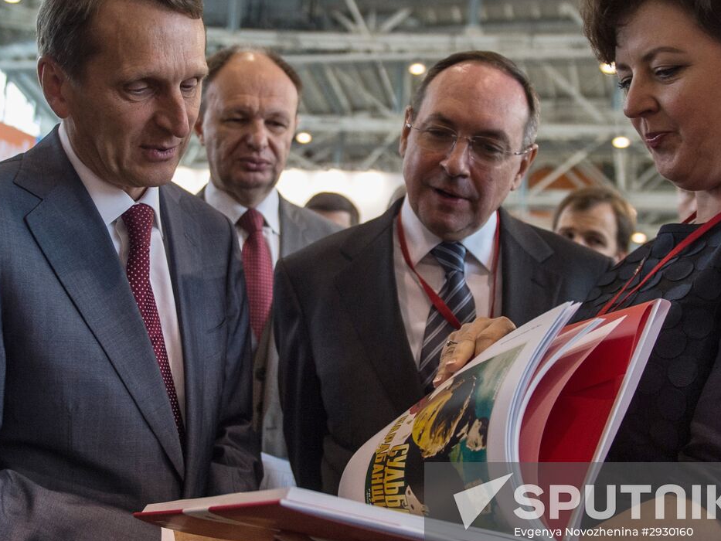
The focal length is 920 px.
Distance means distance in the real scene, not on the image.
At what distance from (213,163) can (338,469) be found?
164 cm

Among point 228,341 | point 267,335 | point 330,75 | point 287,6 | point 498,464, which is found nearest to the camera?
point 498,464

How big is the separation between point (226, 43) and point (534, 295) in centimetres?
1196

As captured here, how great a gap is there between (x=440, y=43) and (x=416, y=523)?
12.8 m

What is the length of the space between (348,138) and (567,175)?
5.41m

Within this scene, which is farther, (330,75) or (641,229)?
(641,229)

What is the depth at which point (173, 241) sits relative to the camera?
195 centimetres

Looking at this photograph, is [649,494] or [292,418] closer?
[649,494]

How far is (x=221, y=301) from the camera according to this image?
202 centimetres

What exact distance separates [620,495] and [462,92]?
119 centimetres

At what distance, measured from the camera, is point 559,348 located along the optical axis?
1.15 m

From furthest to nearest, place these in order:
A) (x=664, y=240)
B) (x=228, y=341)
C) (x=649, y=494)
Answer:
(x=228, y=341) > (x=664, y=240) > (x=649, y=494)

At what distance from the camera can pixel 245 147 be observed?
3.33 metres

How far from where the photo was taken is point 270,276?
3.13 metres

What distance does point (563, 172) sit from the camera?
18702 millimetres

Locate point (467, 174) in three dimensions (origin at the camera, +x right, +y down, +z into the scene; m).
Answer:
(0.26, -0.23, 2.22)

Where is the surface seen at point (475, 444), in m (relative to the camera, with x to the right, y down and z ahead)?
(0.14, 0.21, 1.09)

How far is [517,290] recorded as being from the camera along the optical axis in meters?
2.25

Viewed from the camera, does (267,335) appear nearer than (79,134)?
No

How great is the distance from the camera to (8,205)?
1.66 metres

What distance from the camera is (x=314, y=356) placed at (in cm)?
221

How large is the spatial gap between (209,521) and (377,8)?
13128mm

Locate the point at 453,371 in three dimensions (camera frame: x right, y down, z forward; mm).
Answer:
(150, 163, 1491)
